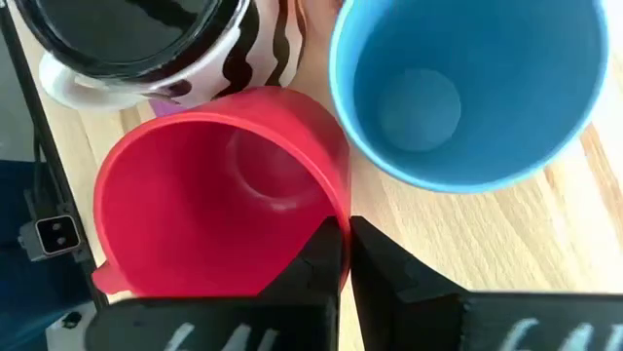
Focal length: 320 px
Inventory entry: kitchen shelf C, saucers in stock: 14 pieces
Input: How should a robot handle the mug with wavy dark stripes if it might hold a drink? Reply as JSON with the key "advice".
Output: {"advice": "Keep it upright and move it slowly to avoid spilling."}
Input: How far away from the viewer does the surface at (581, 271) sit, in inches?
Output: About 7.1 inches from the camera.
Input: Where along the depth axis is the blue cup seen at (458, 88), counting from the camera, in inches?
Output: 7.2 inches, roughly.
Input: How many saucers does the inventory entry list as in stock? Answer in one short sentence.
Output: The entry lists 14 pieces in stock.
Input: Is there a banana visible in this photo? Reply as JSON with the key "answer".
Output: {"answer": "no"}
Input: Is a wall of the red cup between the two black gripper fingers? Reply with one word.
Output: Yes
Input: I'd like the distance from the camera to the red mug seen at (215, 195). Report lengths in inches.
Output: The camera is 6.0 inches from the red mug seen at (215, 195).
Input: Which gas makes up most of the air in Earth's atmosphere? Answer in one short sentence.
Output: Nitrogen makes up most of Earth's atmosphere.
